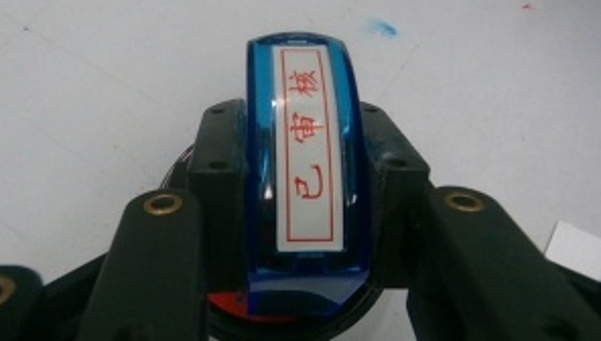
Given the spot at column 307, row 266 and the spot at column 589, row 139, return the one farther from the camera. the spot at column 589, row 139
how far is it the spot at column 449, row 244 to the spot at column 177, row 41 about 5.1 in
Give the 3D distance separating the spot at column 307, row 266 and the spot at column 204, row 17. about 4.7 in
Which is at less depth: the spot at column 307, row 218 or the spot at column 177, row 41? the spot at column 307, row 218
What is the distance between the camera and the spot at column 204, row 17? about 6.6 in
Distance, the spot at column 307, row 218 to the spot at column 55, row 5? about 5.8 in
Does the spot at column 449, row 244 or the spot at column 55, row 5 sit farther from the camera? the spot at column 55, row 5
